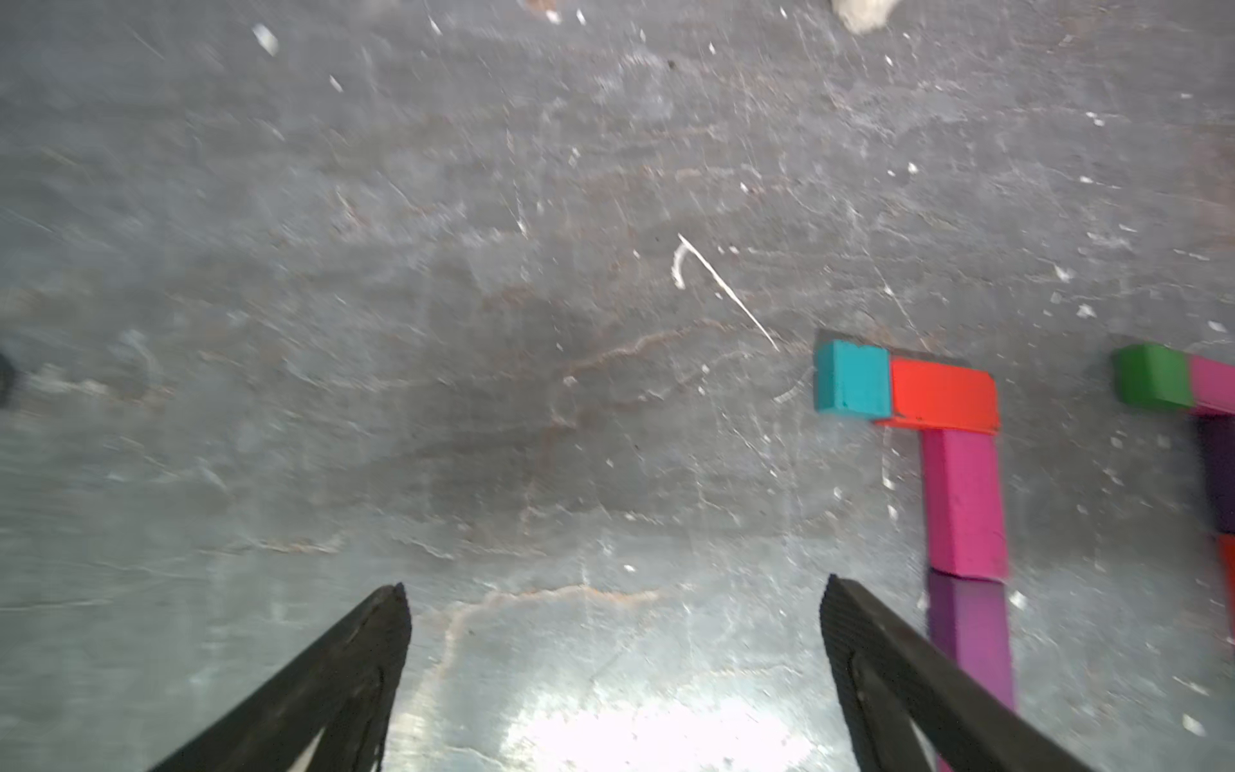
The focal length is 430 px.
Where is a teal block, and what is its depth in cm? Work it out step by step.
Location: (851, 368)
Endpoints: (817, 380), (890, 380)
Span in the image = 890 − 817 = 73 px
True span ≈ 3.3 cm
Distance = focal length × true span ÷ span in the image = 430 × 3.3 ÷ 73 = 19.4 cm
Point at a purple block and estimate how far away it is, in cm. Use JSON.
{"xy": [967, 617], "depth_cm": 18.9}
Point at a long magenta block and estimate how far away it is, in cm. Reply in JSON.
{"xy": [967, 542], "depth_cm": 19.4}
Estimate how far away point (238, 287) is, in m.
0.168
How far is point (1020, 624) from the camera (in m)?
0.208
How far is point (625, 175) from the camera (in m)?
0.212
